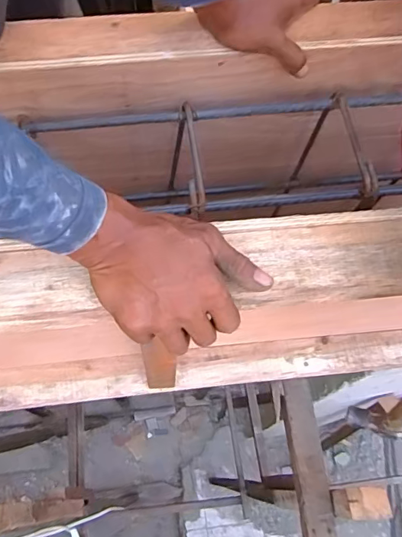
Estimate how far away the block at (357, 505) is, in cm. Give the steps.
Endpoints: (332, 503), (390, 503)
Actual size ≈ 8.3 cm
Size in pixels = 390 − 332 = 58 px
Focal length ≈ 460 px
Distance = focal length × actual size ÷ size in pixels = 460 × 8.3 ÷ 58 = 65.8 cm
